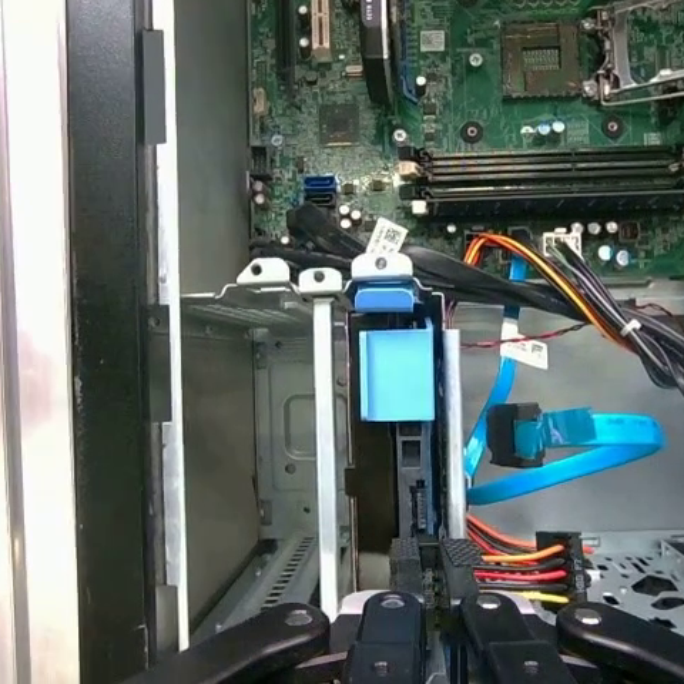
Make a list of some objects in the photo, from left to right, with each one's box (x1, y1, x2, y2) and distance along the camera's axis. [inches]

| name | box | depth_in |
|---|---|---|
| blue plastic drive caddy | [359, 328, 436, 422] | 6.3 |
| black RAM slot | [423, 160, 683, 175] | 11.6 |

